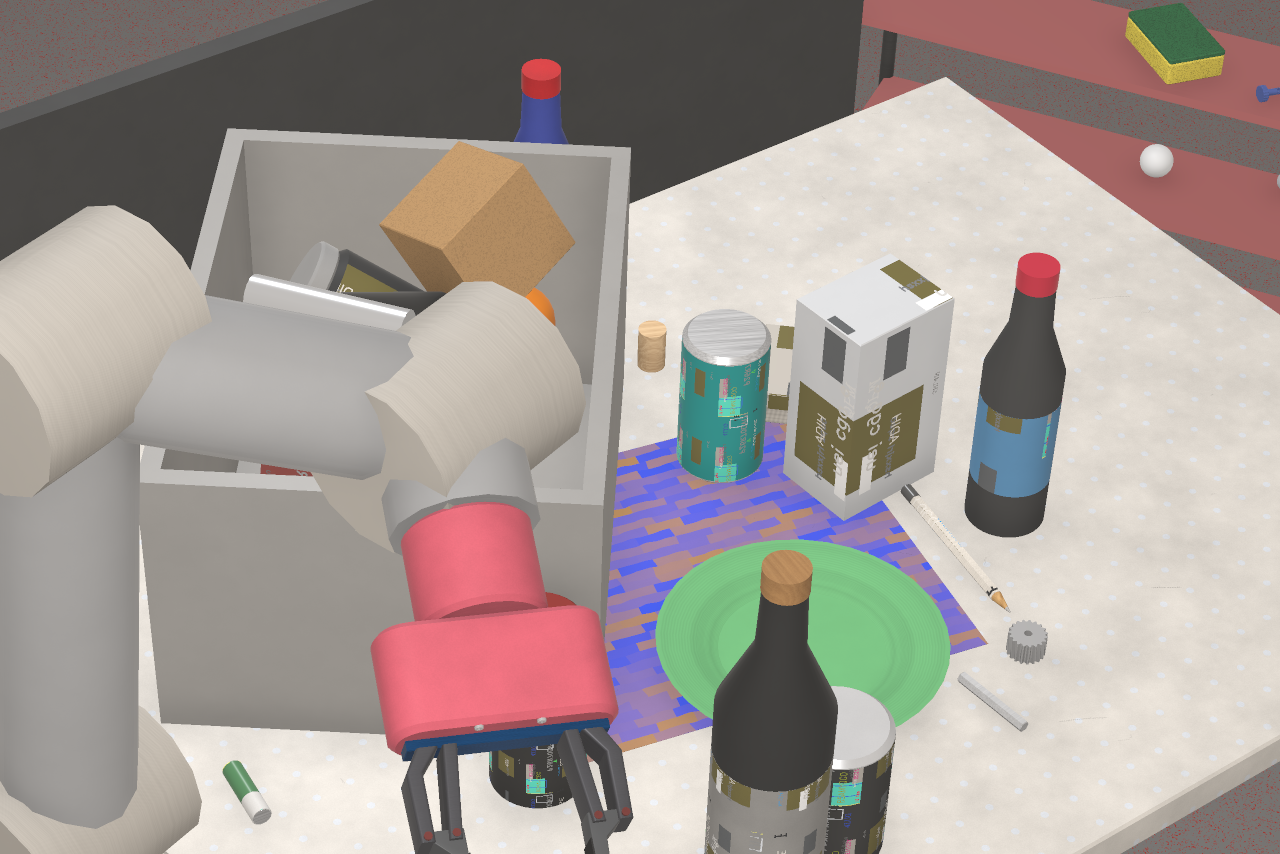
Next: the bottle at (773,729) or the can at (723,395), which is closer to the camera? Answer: the bottle
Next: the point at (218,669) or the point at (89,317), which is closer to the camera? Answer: the point at (89,317)
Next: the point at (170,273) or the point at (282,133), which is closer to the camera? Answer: the point at (170,273)
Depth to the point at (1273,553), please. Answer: roughly 7.3 feet
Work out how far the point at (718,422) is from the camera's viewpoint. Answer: roughly 7.3 feet
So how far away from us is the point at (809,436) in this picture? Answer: roughly 7.3 feet
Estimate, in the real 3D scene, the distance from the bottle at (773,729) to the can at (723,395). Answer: roughly 1.5 feet
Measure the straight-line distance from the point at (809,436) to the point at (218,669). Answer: roughly 1.6 feet
